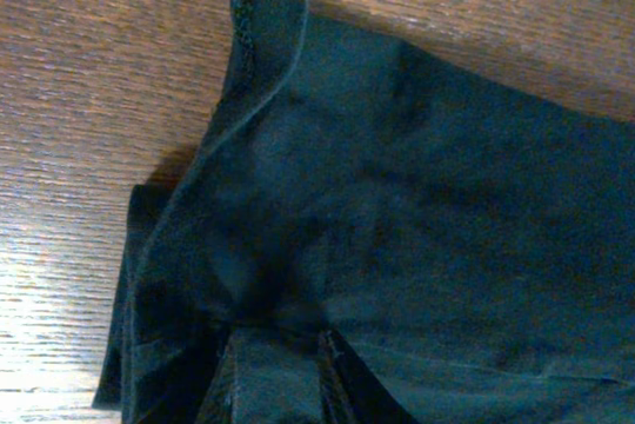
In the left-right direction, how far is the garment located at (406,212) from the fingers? Roughly 38 millimeters to the right.
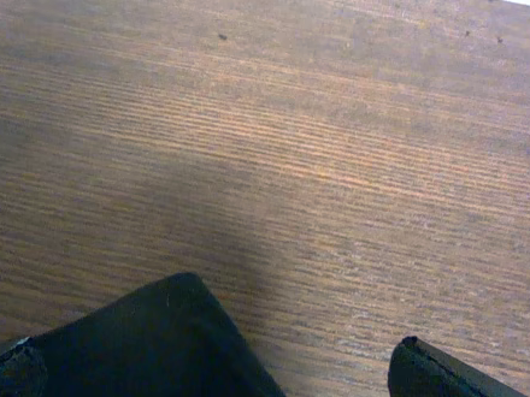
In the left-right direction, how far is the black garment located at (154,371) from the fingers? Roughly 20 millimeters to the left.
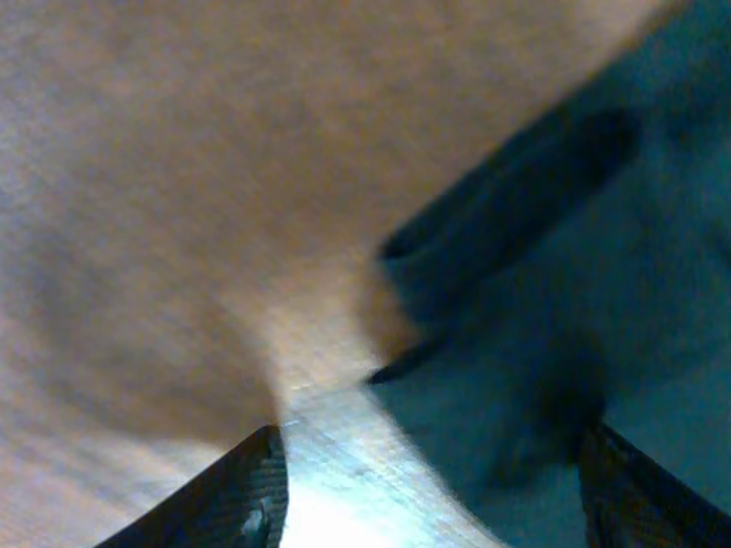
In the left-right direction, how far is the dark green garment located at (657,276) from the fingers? Roughly 47 millimeters to the right.
